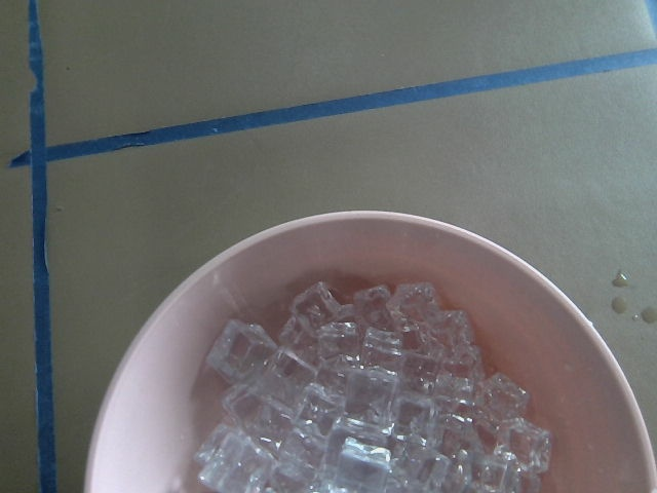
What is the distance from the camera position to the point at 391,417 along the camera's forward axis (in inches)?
8.81

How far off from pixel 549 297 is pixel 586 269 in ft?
0.40

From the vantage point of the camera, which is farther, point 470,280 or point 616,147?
point 616,147

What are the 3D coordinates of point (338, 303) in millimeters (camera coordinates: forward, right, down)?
(244, 4, 30)

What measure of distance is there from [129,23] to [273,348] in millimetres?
242

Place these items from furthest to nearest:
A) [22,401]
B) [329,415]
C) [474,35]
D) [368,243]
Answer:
[474,35] → [22,401] → [329,415] → [368,243]

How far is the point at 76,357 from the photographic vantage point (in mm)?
280

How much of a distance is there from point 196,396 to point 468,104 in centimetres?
23.3

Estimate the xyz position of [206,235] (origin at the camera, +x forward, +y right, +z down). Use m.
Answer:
(0.291, -0.075, -0.006)

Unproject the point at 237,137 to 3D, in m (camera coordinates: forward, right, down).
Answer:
(0.301, -0.058, -0.068)

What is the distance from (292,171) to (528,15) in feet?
0.61

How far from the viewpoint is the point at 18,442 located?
0.891 ft

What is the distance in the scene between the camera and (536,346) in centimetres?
20.5

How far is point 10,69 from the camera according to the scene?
0.32m

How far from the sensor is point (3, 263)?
0.29 meters

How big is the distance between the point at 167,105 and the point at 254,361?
177mm

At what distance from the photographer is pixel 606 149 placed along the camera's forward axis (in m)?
0.29

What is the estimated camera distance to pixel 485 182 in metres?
0.29

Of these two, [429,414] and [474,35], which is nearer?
[429,414]

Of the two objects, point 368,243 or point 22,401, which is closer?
point 368,243

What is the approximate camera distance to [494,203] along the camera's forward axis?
28.7 cm

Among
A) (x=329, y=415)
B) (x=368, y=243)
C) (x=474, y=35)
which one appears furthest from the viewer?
(x=474, y=35)

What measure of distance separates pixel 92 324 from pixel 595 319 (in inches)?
11.59
